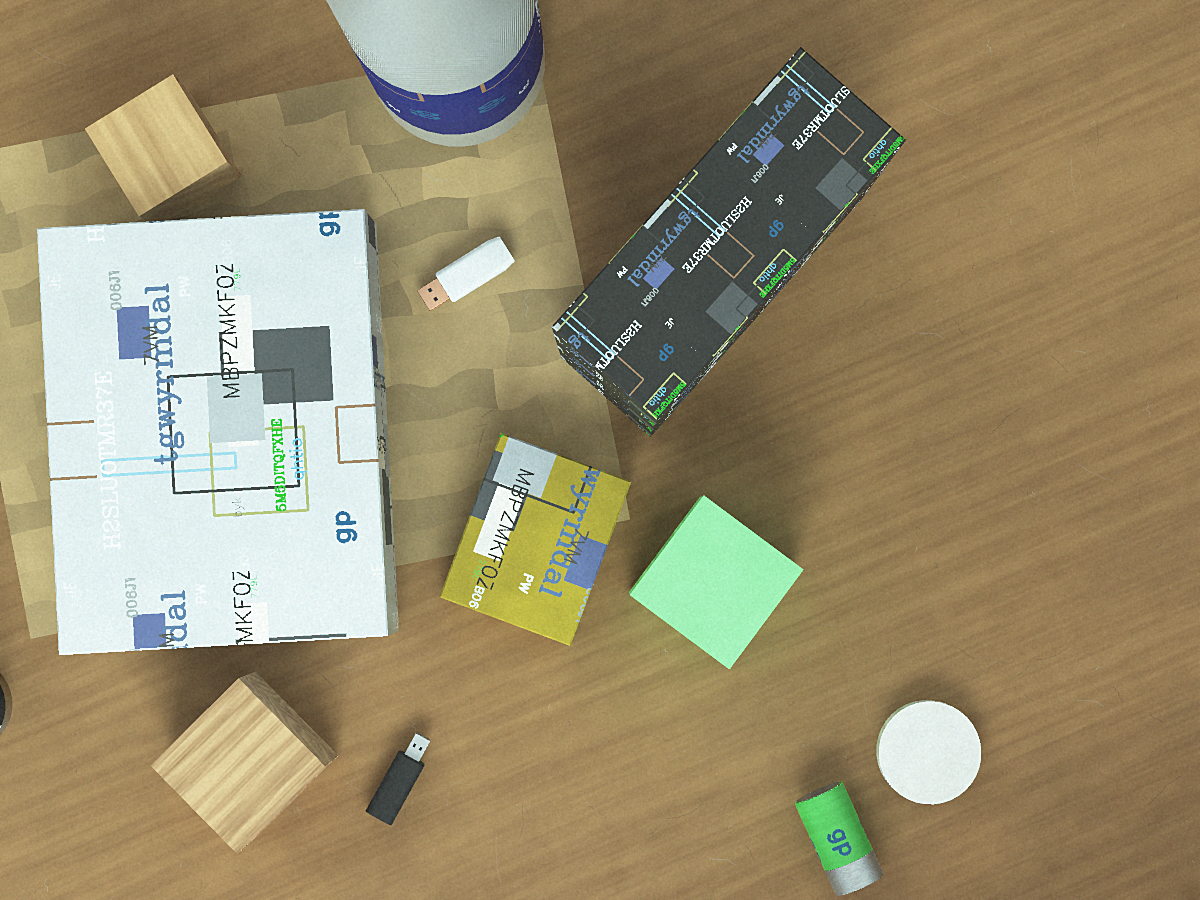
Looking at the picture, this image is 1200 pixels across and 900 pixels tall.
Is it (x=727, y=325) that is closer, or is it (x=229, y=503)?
(x=727, y=325)

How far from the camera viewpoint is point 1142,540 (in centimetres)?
129.5

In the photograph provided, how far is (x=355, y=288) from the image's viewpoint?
4.057 feet

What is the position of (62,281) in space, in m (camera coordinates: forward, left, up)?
(1.238, 0.257, 0.080)

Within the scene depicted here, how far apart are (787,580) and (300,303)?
0.27m

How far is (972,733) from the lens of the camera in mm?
1280

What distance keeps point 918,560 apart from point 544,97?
298mm

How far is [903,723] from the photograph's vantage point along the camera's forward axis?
128.1 centimetres

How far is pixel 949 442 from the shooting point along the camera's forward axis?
51.06 inches

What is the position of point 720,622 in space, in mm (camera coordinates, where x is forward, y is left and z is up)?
(1236, -57, -82)

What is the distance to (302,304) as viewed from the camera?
1237mm

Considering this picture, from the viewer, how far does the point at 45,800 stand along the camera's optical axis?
1.29m

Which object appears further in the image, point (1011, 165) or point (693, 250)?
point (1011, 165)

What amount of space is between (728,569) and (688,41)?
0.27 metres

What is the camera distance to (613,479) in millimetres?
1269

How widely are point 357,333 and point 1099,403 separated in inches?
14.64
